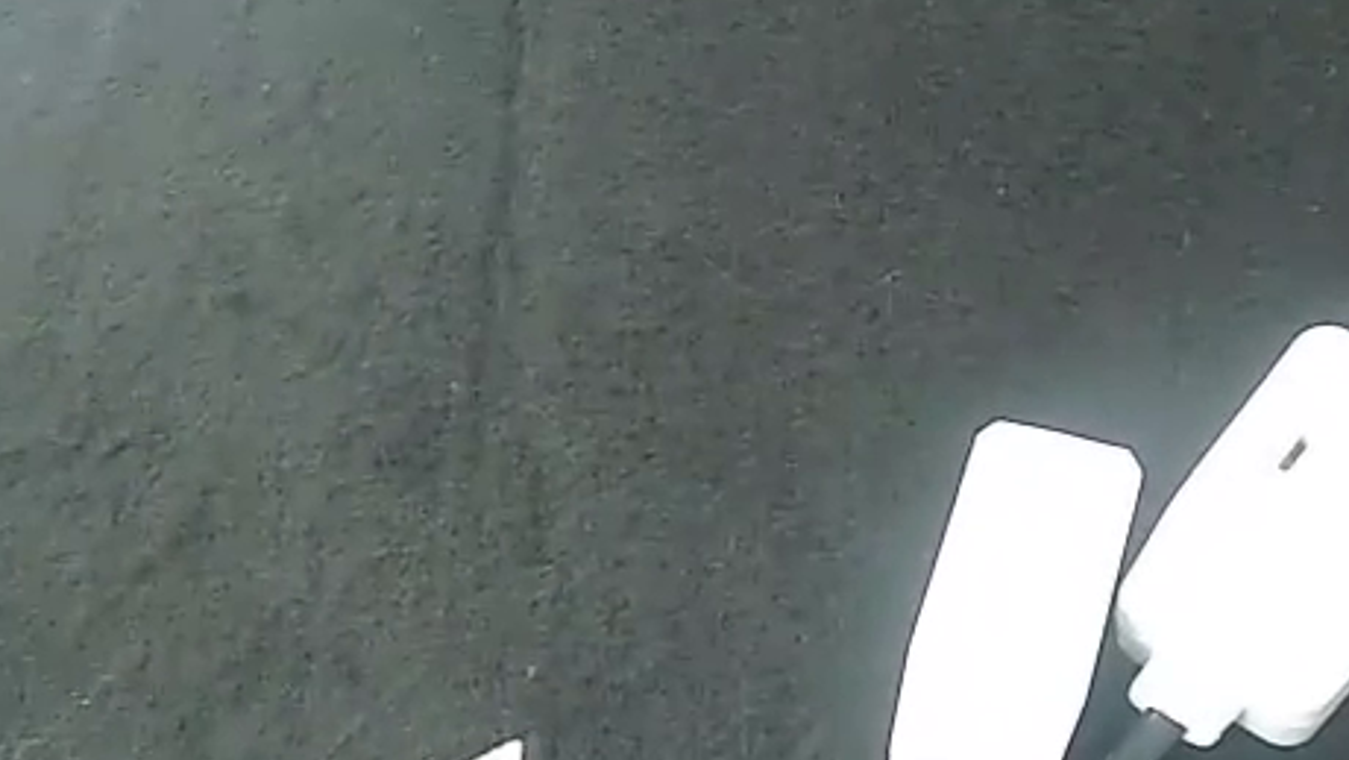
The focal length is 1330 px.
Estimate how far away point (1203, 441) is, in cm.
20.2
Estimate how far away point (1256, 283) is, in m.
0.214
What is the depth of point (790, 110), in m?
0.257
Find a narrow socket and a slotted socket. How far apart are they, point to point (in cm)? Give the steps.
Narrow socket: pixel (1016, 638), depth ≈ 16.6 cm
Slotted socket: pixel (1324, 532), depth ≈ 16.9 cm
Gap in the image plane ≈ 4.2 cm
Depth gap = 16.9 − 16.6 = 0.3 cm
Distance = √(gap in the image plane² + depth gap²) = √(4.2² + 0.3²) = 4.2 cm
